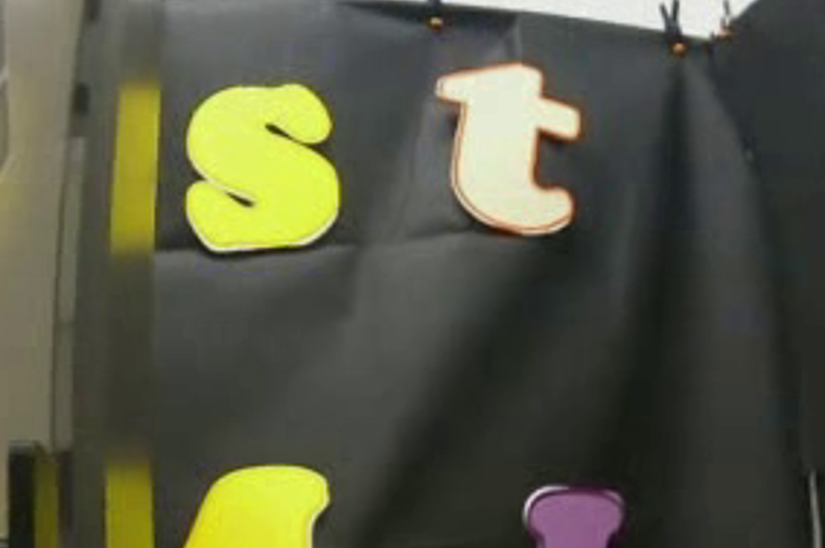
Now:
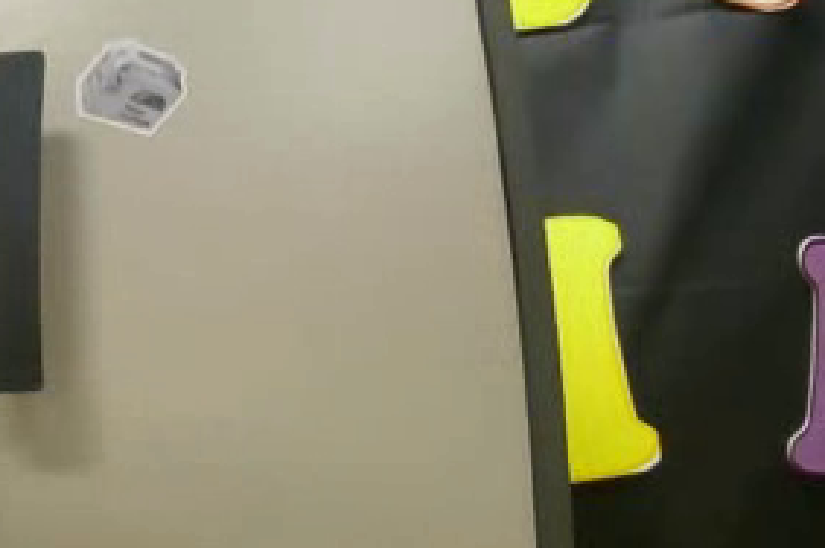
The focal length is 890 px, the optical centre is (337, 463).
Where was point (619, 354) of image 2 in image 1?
out of view
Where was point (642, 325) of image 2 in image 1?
out of view
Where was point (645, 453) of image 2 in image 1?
out of view
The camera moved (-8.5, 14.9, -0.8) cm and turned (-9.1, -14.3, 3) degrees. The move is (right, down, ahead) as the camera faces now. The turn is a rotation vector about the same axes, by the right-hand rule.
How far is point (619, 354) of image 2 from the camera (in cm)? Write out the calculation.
In image 1: out of view, so can't triangulate
Depth by eye: about 82.1 cm
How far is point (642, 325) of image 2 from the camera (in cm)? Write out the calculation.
In image 1: out of view, so can't triangulate
Depth by eye: about 82.2 cm
